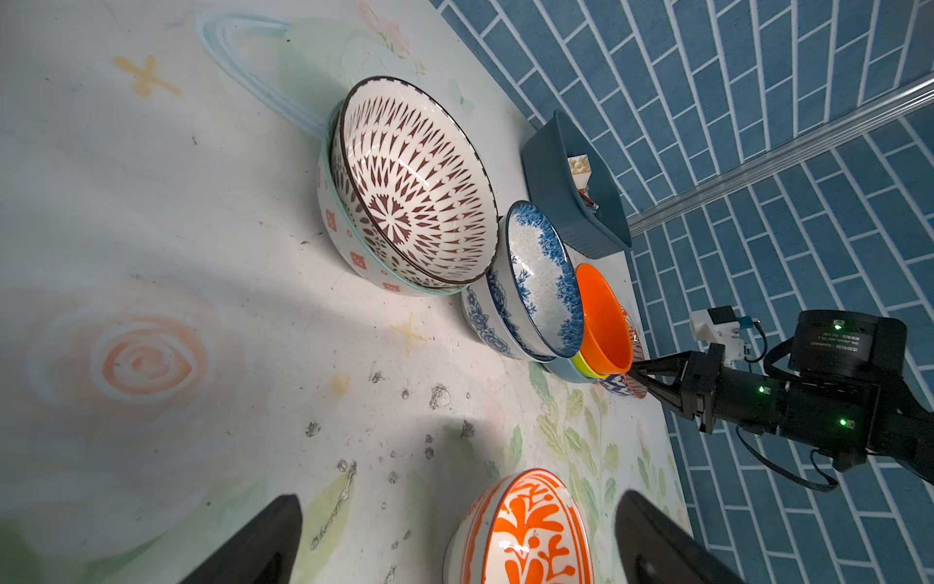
- remaining gripper advance to the blue-floral bowl seen at [541, 283]: 23 centimetres
- remaining gripper advance to the lattice bowl seen at [414, 186]: 18 centimetres
- lateral correction for the blue-floral bowl seen at [541, 283]: Right
- the lattice bowl seen at [414, 186] left-right offset from the fingertips: 3 centimetres left
- Up/down to aim the fingers at the lattice bowl seen at [414, 186] (camera frame): Up
